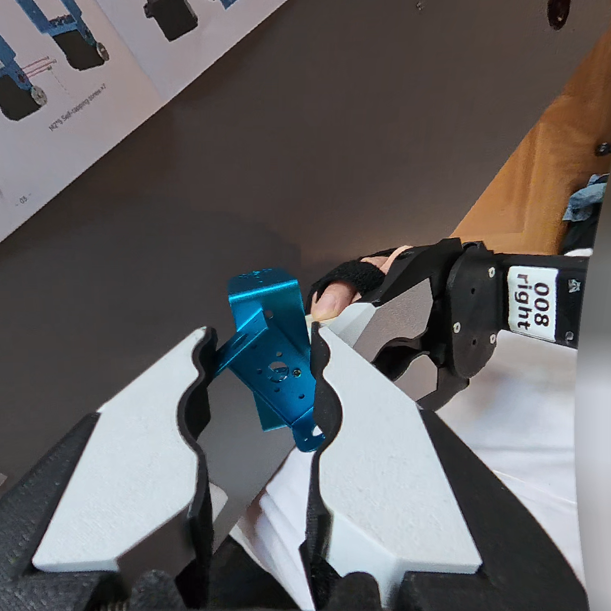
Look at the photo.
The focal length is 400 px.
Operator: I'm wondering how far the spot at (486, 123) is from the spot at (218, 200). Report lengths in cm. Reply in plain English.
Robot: My estimate is 27.6 centimeters.
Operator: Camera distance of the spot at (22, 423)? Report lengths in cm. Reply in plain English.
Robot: The depth is 22.6 centimeters.
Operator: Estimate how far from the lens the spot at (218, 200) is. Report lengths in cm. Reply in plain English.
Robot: I'd estimate 28.2 centimeters.
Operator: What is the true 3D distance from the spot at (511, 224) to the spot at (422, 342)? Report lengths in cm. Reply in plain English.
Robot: Roughly 234.3 centimeters in a straight line.
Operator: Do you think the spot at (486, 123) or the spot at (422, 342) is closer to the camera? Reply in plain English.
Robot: The spot at (422, 342) is nearer the lens.
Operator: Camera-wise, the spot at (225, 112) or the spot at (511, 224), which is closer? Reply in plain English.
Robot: The spot at (225, 112) is closest.
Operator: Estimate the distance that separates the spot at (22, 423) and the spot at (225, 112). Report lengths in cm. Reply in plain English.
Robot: approx 23.8 centimeters
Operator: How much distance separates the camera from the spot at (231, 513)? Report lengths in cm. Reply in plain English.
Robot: I'd estimate 32.3 centimeters.
